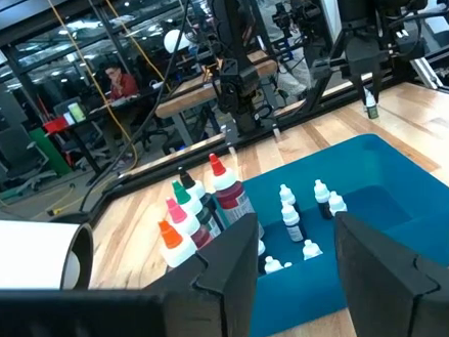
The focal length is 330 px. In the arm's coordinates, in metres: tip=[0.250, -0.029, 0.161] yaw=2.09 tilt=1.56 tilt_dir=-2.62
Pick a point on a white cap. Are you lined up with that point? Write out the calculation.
White cap: pixel (321, 192)
Spot straight below the gripper: below the image
Offset right in the image ≈ 0.011 m
Offset up in the image ≈ 0.265 m
Image right, in the arm's axes = (cos(yaw), sin(yaw)) = (cos(2.09), sin(2.09)) = (-0.496, 0.868)
Image up, in the arm's axes = (-sin(yaw), cos(yaw)) = (-0.868, -0.496)
Move = offset right · image right + offset up · image up = 0.011 · (-0.496, 0.868) + 0.265 · (-0.868, -0.496) = (-0.235, -0.122) m
Goal = tip + move = (0.250, -0.029) + (-0.235, -0.122) = (0.015, -0.151) m
Length of the move = √((-0.235)² + (-0.122)²) = 0.265 m
Lined up (within 0.02 m)? 0.265 ≥ 0.02, so no
